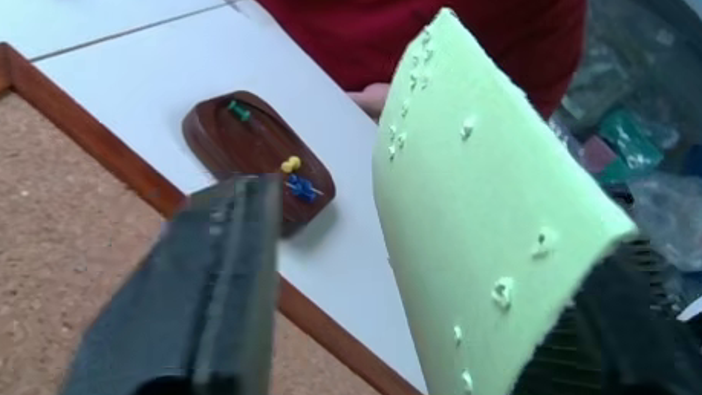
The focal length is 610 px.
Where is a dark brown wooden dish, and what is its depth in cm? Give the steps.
Location: (257, 161)
Edge pixels: (202, 101), (315, 215)
Size in the image = sqrt((315 - 202)**2 + (215 - 101)**2) = 161 px
True size ~ 8.9 cm
Distance = focal length * true size / size in the image = 610 * 8.9 / 161 = 33.7 cm
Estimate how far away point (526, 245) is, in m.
0.062
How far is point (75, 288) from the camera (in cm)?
18.9
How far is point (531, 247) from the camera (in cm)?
6.1
